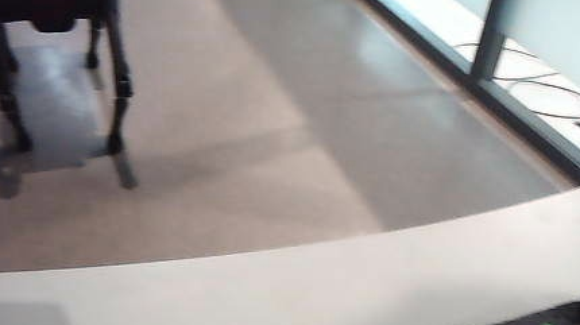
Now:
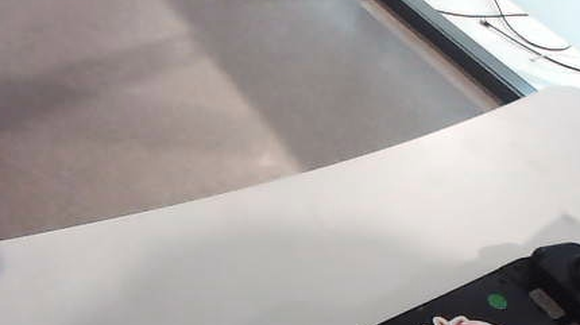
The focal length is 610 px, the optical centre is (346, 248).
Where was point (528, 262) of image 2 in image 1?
[579, 305]
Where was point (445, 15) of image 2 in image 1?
[541, 115]
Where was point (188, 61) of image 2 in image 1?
[302, 147]
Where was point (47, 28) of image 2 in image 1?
[188, 116]
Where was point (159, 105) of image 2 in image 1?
[275, 184]
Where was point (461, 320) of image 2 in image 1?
out of view
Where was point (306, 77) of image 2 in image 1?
[405, 165]
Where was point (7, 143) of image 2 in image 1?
[147, 209]
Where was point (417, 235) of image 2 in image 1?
[491, 281]
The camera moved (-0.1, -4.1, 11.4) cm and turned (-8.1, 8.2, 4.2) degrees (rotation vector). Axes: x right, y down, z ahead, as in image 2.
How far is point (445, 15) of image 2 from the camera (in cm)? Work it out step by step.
Same point in image 1: (541, 115)
Lens distortion: small
Without the rotation = (541, 115) rotated by (8.1, -8.2, -4.2) degrees = (441, 16)
Disparity in x = 441 - 445 = -4 px, too small to triangulate
Depth: about 207.1 cm
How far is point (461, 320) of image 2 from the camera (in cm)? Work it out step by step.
Same point in image 1: out of view, so can't triangulate
Depth: about 30.7 cm
